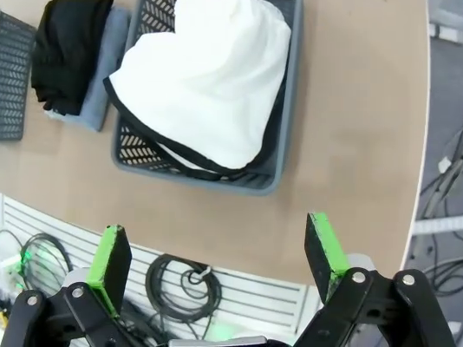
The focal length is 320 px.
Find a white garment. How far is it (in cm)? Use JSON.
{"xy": [201, 82], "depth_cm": 33.5}
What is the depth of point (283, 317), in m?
0.593
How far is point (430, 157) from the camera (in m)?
1.162
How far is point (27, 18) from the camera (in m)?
0.642
